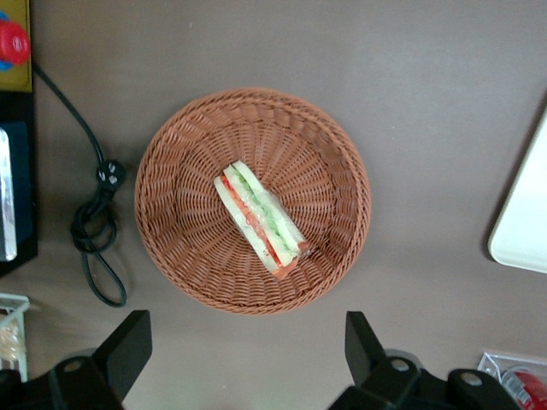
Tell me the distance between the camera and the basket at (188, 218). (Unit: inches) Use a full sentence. The scene depth at the basket at (188, 218) is 18 inches.
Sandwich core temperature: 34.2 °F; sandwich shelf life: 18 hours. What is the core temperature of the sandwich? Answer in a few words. 34.2 °F
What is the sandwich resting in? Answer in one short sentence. The sandwich is in the round woven basket.
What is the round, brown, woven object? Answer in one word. Basket
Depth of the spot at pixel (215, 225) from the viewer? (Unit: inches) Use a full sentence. Measured from the camera, the spot at pixel (215, 225) is 18 inches away.
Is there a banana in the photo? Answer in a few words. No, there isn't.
